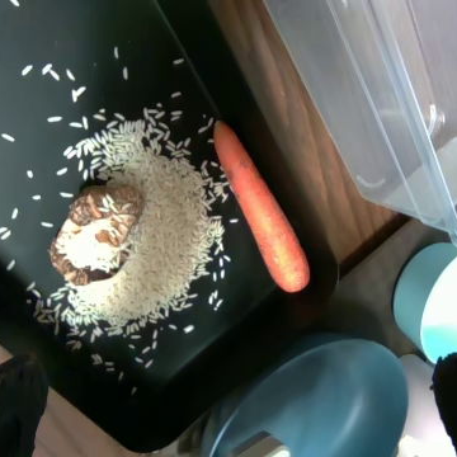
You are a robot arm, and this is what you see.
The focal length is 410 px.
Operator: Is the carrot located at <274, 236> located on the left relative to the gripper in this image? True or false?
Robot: false
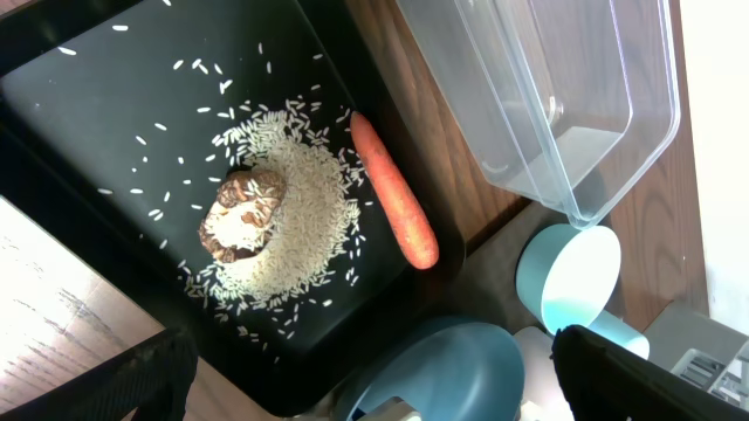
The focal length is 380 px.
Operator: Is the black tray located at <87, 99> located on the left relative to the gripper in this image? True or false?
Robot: true
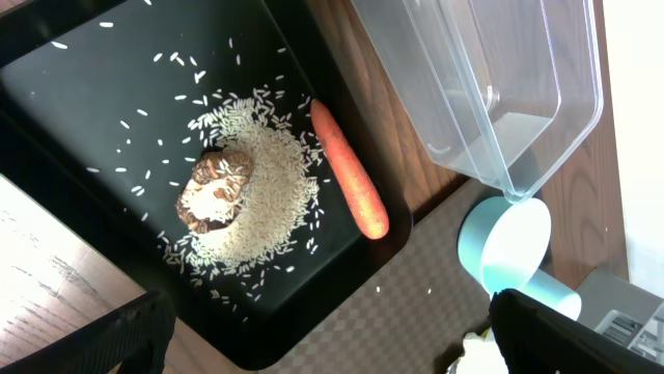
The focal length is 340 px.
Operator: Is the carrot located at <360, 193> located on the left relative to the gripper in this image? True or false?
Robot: false
